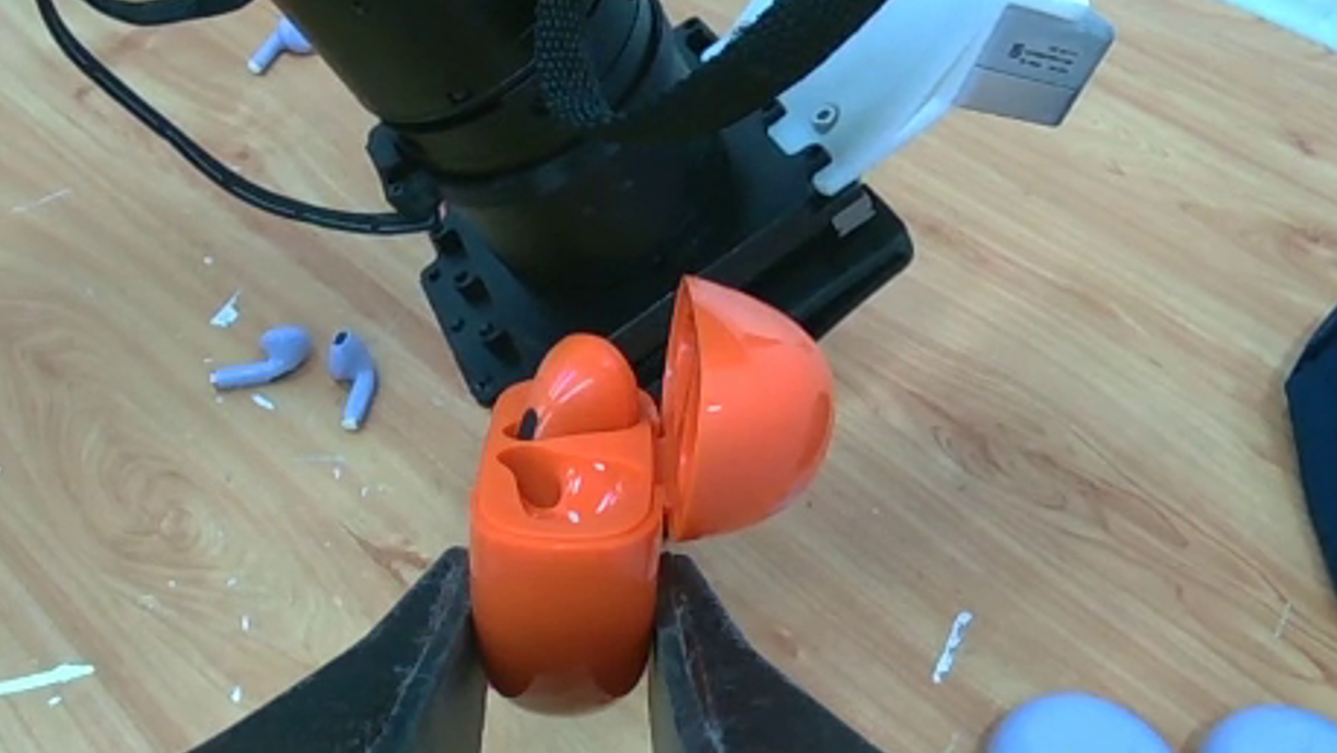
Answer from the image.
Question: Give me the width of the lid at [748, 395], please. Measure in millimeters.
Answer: 18 mm

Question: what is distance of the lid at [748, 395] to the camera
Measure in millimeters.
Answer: 114 mm

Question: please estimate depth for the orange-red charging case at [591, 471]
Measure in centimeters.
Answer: 12.1 cm

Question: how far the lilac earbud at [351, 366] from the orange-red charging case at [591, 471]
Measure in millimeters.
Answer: 252 mm

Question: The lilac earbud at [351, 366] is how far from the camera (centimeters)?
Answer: 35.8 cm

